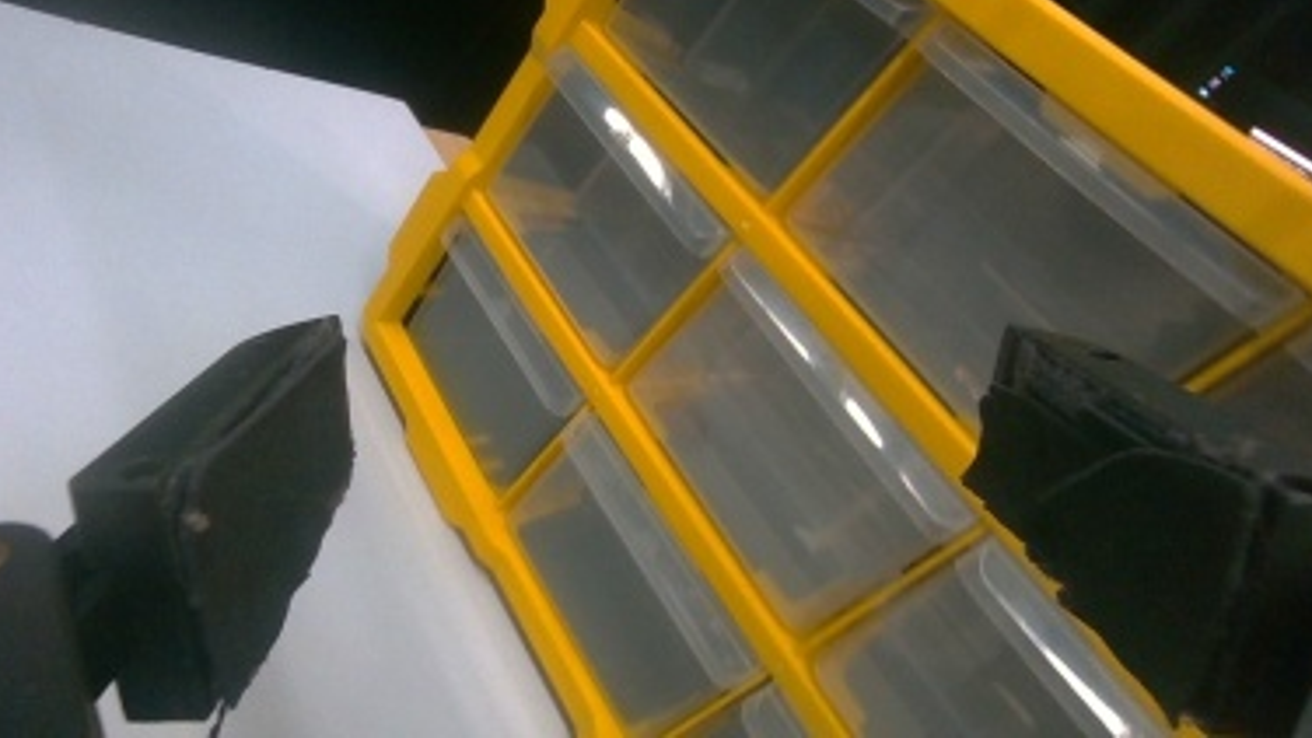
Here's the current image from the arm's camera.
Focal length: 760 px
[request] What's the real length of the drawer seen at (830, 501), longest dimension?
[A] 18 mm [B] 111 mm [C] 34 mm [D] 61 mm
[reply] B
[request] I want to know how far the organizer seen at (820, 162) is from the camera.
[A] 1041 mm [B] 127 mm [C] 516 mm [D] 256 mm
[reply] D
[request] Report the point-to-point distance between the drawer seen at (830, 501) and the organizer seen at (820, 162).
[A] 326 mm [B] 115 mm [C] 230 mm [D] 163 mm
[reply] B
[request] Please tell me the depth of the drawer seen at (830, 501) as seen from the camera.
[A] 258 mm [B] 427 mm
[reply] A
